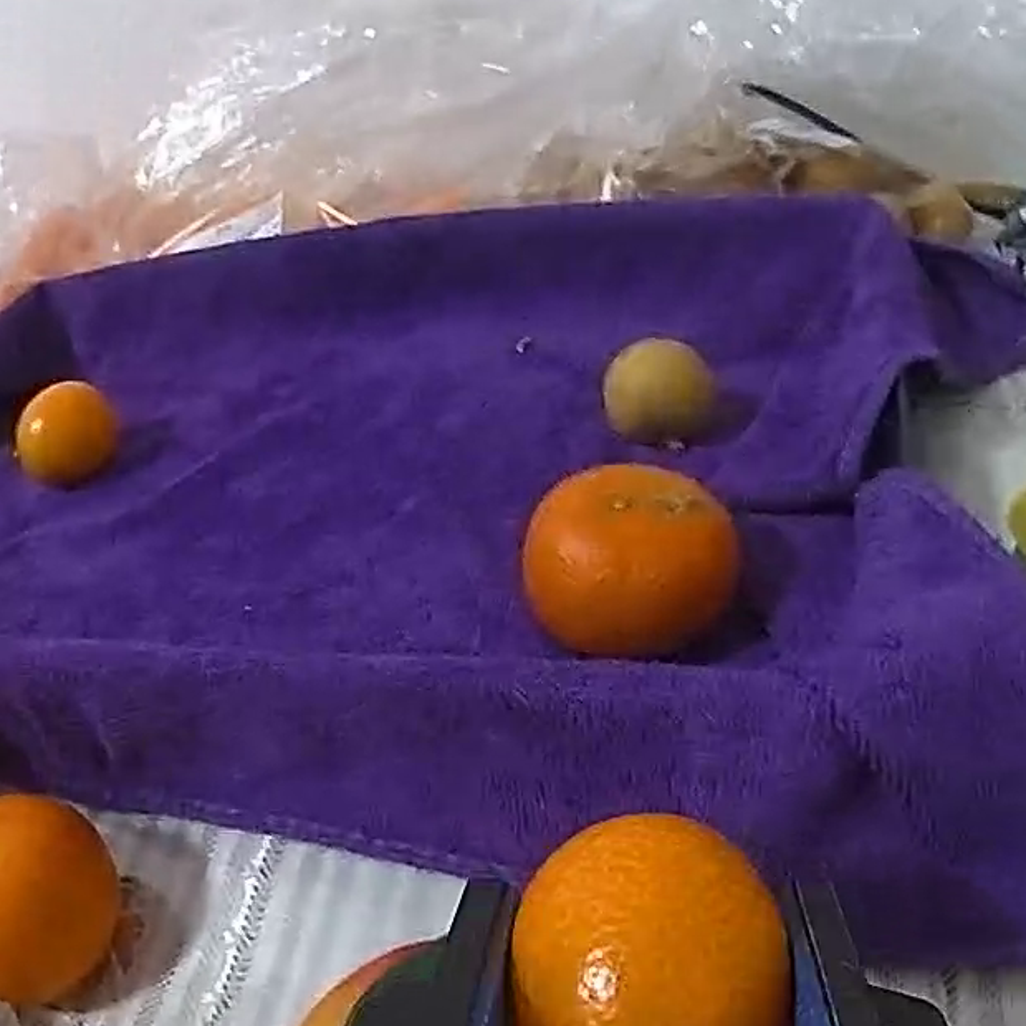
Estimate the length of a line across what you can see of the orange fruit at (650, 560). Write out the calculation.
Actual size ≈ 4.1 cm
Edge pixels: (522, 560), (738, 560)
Size in pixels = 738 - 522 = 216 px
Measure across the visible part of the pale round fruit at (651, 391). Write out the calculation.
Actual size ≈ 2.7 cm
Edge pixels: (603, 391), (715, 391)
Size in pixels = 715 - 603 = 112 px
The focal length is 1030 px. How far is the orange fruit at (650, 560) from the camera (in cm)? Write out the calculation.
Depth = focal length * actual size / size in pixels = 1030 * 4.1 / 216 = 19.6 cm
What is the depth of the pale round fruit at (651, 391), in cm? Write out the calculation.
Depth = focal length * actual size / size in pixels = 1030 * 2.7 / 112 = 24.8 cm
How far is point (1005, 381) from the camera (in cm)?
27.1
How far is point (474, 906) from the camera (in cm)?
10.7
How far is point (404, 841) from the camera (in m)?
0.174
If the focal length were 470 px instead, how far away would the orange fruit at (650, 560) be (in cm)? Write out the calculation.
Depth = focal length * actual size / size in pixels = 470 * 4.1 / 216 = 8.9 cm
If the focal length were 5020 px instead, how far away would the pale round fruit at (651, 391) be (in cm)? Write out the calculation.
Depth = focal length * actual size / size in pixels = 5020 * 2.7 / 112 = 121.0 cm
